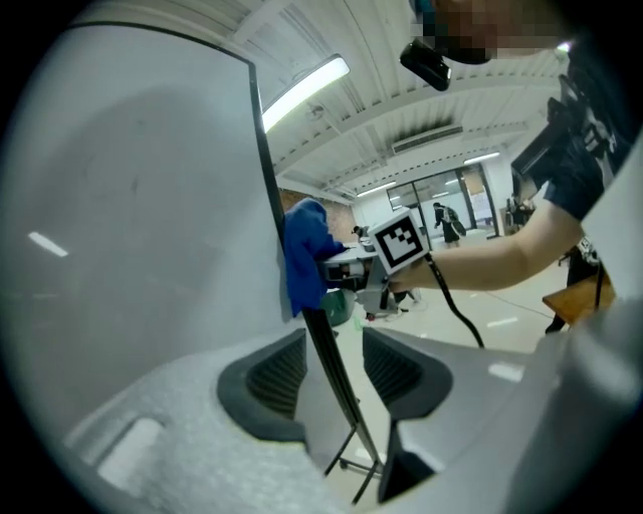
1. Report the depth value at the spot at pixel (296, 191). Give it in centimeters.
254.5
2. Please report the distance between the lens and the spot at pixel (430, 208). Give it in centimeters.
438.0
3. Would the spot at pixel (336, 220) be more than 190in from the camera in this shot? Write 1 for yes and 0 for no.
0
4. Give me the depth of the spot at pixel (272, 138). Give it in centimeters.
168.3
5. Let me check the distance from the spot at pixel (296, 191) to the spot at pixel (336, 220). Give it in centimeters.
134.0
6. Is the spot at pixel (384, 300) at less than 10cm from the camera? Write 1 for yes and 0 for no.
0
